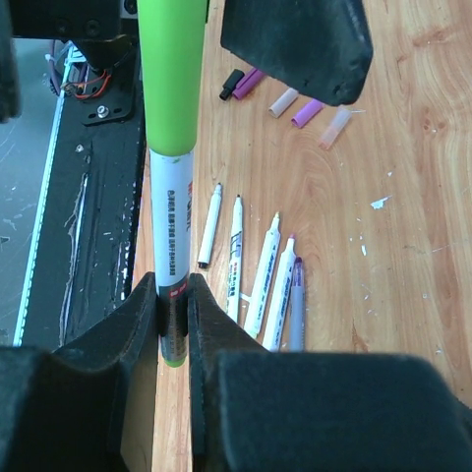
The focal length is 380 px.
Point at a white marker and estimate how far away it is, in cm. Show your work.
Position in the image: (215, 202)
Endpoints: (202, 267), (219, 183)
Size in the image = sqrt((219 - 202)**2 + (267 - 183)**2) = 86 px
Real size ~ 8.3 cm
Depth = focal length * real size / size in the image = 380 * 8.3 / 86 = 36.7 cm
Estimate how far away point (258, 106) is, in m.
0.39
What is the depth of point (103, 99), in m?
0.46
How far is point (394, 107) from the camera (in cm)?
33.7
